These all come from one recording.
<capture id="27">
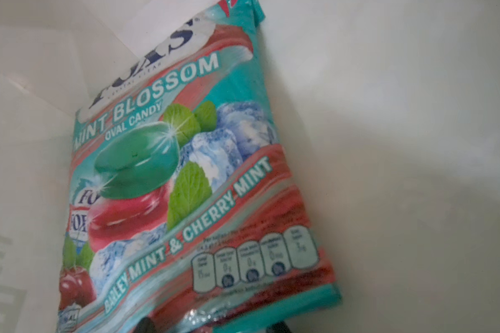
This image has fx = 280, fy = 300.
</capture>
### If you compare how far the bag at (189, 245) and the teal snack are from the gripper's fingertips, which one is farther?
The teal snack.

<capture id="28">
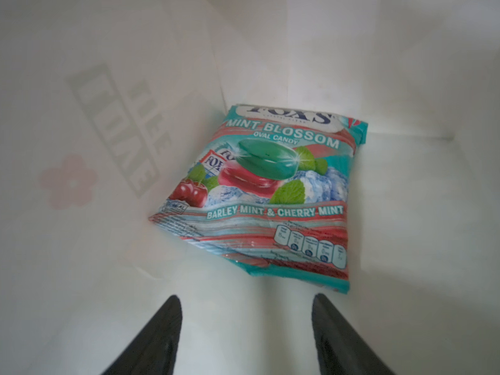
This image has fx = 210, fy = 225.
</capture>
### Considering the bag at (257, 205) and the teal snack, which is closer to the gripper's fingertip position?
The bag.

